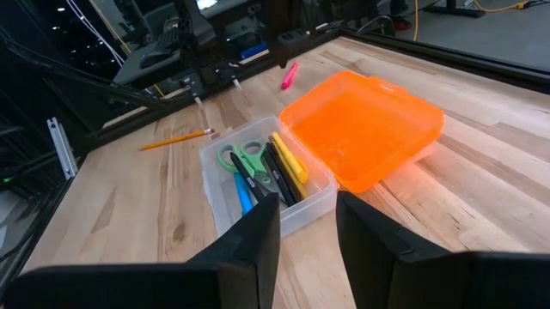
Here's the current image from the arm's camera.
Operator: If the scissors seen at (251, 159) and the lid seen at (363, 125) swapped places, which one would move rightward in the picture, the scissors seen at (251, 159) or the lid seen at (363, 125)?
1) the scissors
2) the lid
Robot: 1
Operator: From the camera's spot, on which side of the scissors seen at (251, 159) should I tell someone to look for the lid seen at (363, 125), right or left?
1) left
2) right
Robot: 2
